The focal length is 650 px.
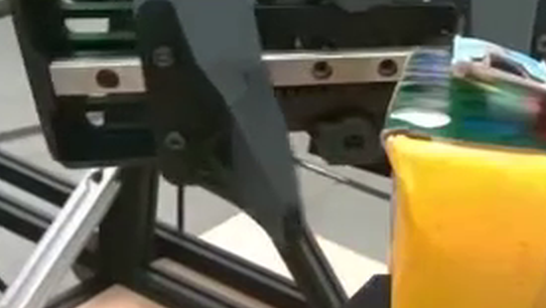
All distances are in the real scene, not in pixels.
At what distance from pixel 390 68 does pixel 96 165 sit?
0.092 metres

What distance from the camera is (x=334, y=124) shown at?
202 millimetres

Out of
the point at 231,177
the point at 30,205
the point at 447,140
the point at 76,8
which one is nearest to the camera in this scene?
the point at 447,140

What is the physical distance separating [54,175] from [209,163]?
1.701 ft

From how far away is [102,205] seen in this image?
50.9 cm

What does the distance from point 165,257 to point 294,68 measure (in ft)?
1.373

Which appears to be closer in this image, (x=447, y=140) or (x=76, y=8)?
(x=447, y=140)

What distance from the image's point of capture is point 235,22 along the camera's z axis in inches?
6.44

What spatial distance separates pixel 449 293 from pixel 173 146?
0.121 metres

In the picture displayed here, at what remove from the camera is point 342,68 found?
0.188 m

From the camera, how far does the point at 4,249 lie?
779mm

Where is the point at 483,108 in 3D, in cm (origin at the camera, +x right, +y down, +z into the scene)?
(2.8, -0.6, 8.2)

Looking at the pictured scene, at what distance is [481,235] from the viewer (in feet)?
0.221

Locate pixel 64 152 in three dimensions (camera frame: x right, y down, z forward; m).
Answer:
(-0.059, 0.000, 0.204)

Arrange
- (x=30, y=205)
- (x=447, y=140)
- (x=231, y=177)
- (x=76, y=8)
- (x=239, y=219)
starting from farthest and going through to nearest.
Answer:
(x=239, y=219), (x=30, y=205), (x=76, y=8), (x=231, y=177), (x=447, y=140)

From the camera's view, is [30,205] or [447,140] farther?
[30,205]

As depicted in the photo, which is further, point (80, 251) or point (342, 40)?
point (80, 251)

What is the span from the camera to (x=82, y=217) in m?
0.500

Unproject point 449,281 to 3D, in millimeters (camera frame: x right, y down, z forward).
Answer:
(20, 14, 69)

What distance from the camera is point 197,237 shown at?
0.636 meters

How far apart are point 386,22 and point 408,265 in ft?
0.428

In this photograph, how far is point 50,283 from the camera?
0.492m

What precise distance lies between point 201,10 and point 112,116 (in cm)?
5.4
